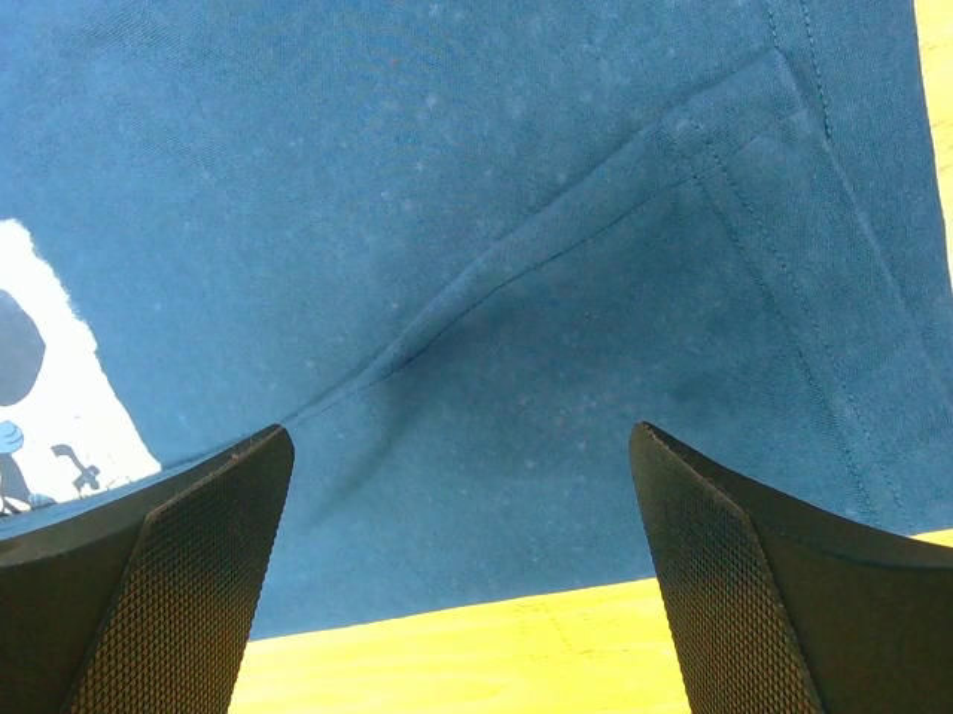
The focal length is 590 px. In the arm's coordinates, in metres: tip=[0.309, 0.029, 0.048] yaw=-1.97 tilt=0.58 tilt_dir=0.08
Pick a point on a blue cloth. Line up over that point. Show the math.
Blue cloth: pixel (451, 238)
Where the gripper would land: (493, 384)
Error right in the picture: about -0.011 m
Error up in the picture: about 0.045 m
Picture right, in the arm's axes = (cos(yaw), sin(yaw)) = (cos(-1.97), sin(-1.97)) = (-0.389, -0.921)
Picture up, in the arm's axes = (-sin(yaw), cos(yaw)) = (0.921, -0.389)
Move = error right * picture right + error up * picture up = -0.011 * (-0.389, -0.921) + 0.045 * (0.921, -0.389) = (0.046, -0.007) m
New position = tip + move = (0.309, 0.029) + (0.046, -0.007) = (0.355, 0.022) m
Distance to move = sqrt(0.046^2 + (-0.007)^2) = 0.047 m
Lined up before the move (within 0.02 m)? 0.047 >= 0.02, so no
